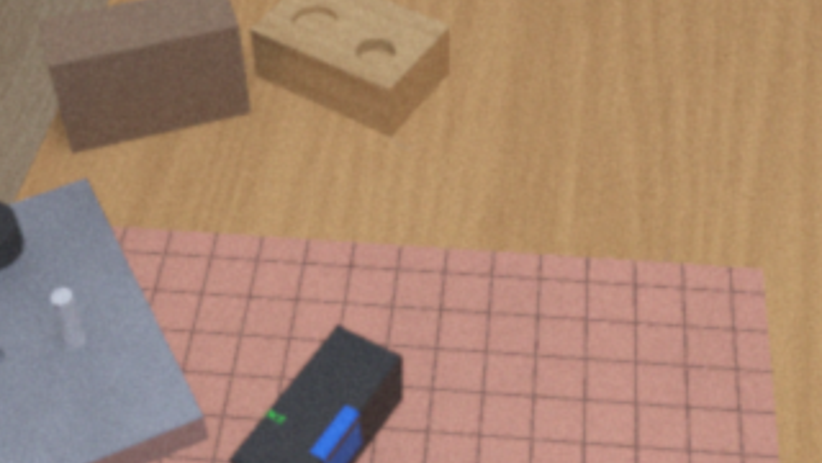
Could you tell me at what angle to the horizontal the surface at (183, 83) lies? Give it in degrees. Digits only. 90
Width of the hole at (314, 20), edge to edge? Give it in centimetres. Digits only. 2.2
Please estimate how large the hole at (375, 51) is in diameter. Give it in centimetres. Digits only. 1.8
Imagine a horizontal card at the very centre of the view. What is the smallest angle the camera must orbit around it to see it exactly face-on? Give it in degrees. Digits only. 41
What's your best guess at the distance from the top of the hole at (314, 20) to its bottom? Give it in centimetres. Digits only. 0.4
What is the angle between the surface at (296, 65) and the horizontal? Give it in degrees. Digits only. 89
